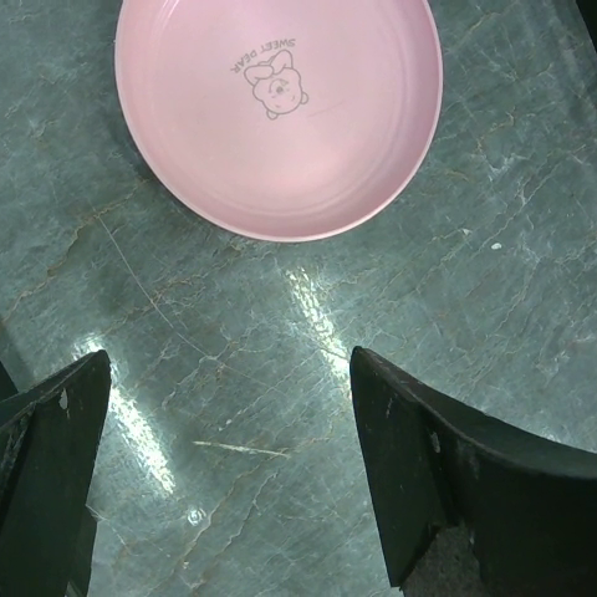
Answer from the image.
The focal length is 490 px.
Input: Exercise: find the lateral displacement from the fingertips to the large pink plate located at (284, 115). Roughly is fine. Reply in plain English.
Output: Measured sideways from the fingers, the position of the large pink plate located at (284, 115) is 3cm to the right.
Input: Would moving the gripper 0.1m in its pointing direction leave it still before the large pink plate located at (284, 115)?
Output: Yep
